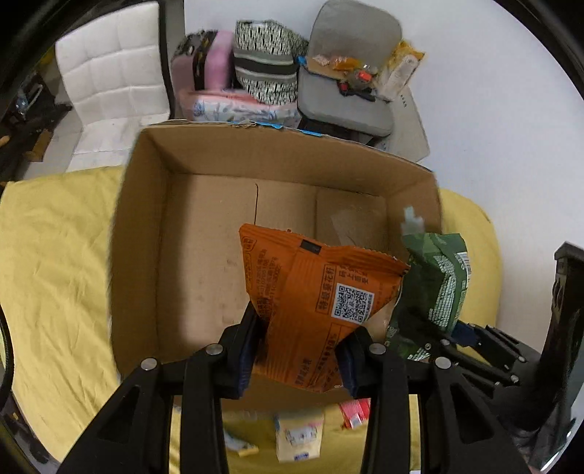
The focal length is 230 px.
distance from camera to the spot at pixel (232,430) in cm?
Roughly 23.6cm
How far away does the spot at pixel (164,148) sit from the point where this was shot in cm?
Roughly 19.6cm
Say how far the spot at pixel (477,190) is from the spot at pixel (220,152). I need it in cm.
Roughly 64.2cm
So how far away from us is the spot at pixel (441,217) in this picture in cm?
Roughly 22.9cm
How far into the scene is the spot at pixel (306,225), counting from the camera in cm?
Roughly 29.4cm
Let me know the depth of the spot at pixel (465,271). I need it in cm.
Roughly 13.6cm
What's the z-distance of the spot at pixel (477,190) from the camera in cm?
Roughly 45.7cm
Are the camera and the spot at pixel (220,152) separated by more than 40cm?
No
